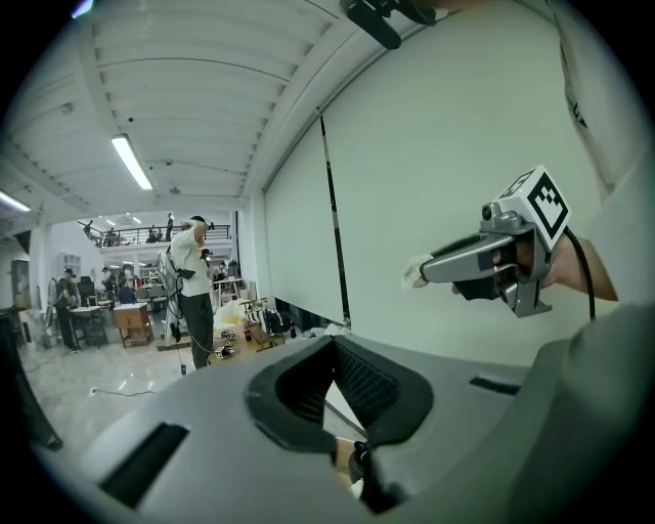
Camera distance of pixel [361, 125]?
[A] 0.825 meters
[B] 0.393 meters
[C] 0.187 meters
[A]
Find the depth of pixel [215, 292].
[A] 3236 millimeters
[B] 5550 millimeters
[A]
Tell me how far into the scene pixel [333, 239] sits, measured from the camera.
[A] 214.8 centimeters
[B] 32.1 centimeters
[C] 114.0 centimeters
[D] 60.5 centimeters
[C]
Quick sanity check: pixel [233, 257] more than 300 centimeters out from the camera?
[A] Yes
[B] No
[A]
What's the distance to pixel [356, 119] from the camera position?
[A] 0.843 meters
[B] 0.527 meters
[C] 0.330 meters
[A]
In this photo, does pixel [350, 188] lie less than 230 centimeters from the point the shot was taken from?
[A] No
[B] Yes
[B]
